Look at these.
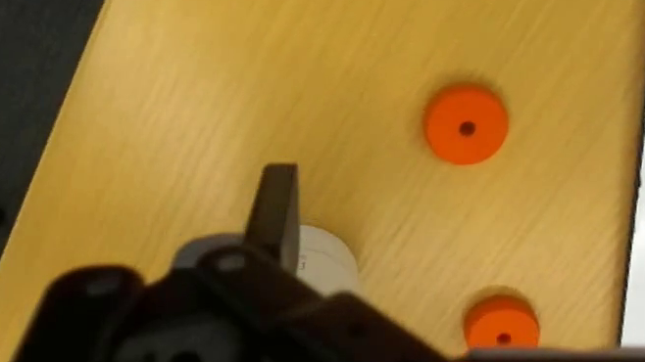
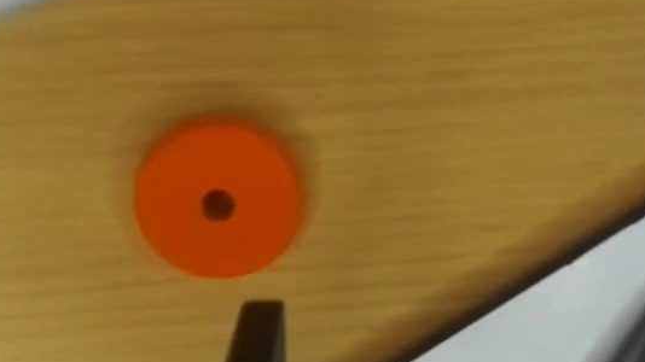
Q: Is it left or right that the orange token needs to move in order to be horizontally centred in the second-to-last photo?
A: Left.
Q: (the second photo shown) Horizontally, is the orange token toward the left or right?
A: Left.
